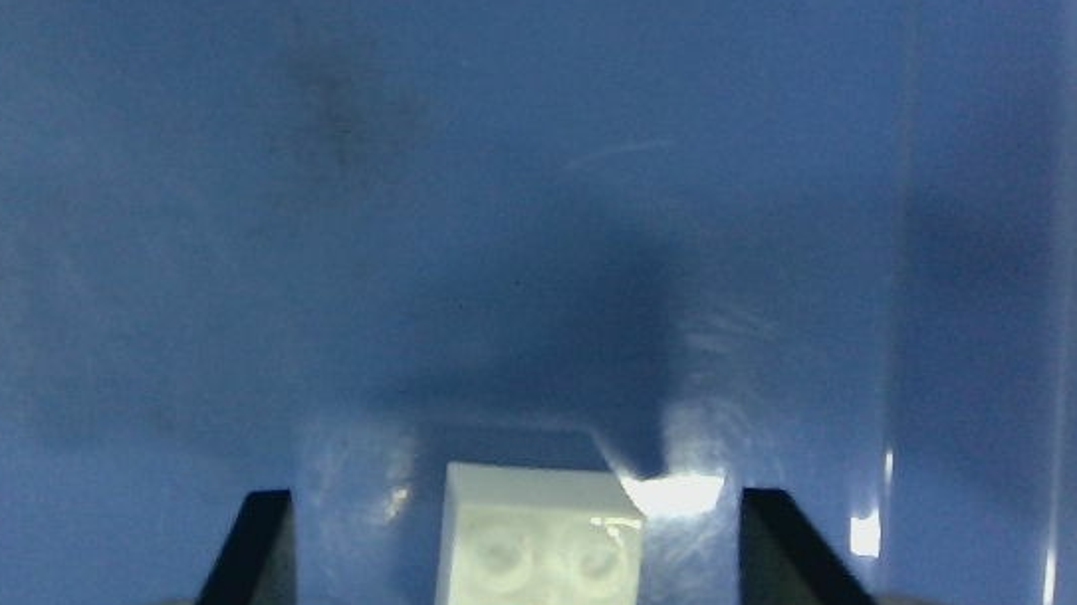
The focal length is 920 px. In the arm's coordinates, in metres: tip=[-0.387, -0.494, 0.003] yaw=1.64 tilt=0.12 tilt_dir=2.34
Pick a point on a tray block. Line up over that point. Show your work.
Tray block: at (538, 570)
Where the gripper would land: (522, 518)
Gap right in the image ≈ 0.001 m
Gap up in the image ≈ -0.006 m
Image right, in the arm's axes = (cos(yaw), sin(yaw)) = (cos(1.64), sin(1.64)) = (-0.069, 0.998)
Image up, in the arm's axes = (-sin(yaw), cos(yaw)) = (-0.998, -0.069)
Move = gap right * image right + gap up * image up = 0.001 * (-0.069, 0.998) + (-0.006) * (-0.998, -0.069) = (0.006, 0.001) m
Target = tip + move = (-0.387, -0.494) + (0.006, 0.001) = (-0.381, -0.493) m
Distance to move = sqrt(0.006^2 + 0.001^2) = 0.006 m
Already lined up (within 0.02 m)? 0.006 < 0.02, so yes
